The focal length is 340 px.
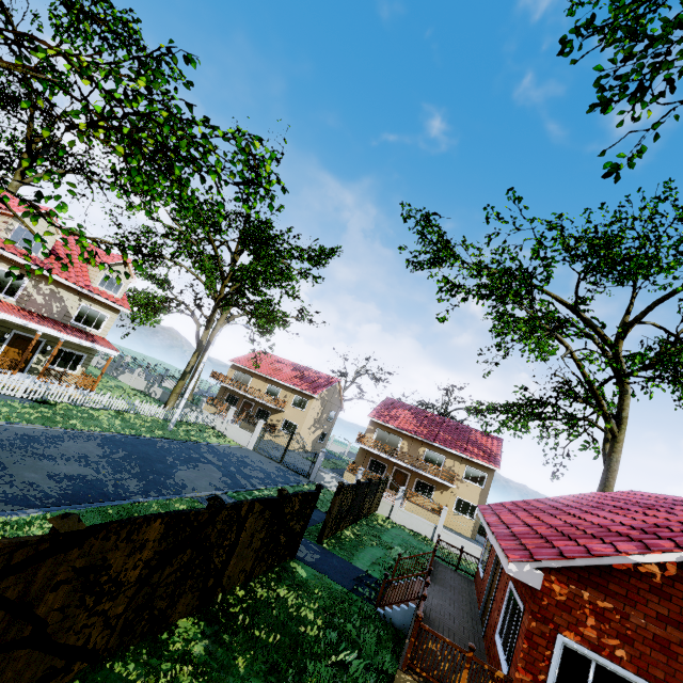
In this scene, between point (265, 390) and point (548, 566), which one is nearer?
point (548, 566)

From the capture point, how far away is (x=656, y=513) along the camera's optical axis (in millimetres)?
9078

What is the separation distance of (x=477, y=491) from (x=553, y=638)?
28.2 meters

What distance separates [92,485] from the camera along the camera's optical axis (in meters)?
11.7

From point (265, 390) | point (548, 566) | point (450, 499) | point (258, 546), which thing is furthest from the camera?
point (265, 390)

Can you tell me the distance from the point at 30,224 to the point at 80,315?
5810 millimetres

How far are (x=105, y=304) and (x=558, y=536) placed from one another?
26.9m

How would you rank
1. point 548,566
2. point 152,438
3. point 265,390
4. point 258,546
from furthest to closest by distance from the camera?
point 265,390
point 152,438
point 258,546
point 548,566

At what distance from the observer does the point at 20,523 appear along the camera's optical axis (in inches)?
326

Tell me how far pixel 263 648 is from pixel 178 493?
8436mm

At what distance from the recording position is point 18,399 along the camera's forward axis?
55.7 feet

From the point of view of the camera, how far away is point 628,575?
6570 mm

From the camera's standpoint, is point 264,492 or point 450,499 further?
point 450,499

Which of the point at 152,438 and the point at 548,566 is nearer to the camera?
the point at 548,566

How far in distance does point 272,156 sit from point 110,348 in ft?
77.7

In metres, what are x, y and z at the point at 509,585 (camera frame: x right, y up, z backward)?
(4.40, -6.39, -8.95)

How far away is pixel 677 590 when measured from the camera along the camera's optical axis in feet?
20.7

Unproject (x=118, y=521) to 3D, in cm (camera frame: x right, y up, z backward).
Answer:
(-333, -269, -512)

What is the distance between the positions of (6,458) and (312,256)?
93.8 ft

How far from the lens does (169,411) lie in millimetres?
26125

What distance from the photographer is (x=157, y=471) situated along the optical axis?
15422 mm

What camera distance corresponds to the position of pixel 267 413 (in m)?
41.3

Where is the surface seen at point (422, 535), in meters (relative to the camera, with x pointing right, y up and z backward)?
(5.54, -13.32, -23.48)
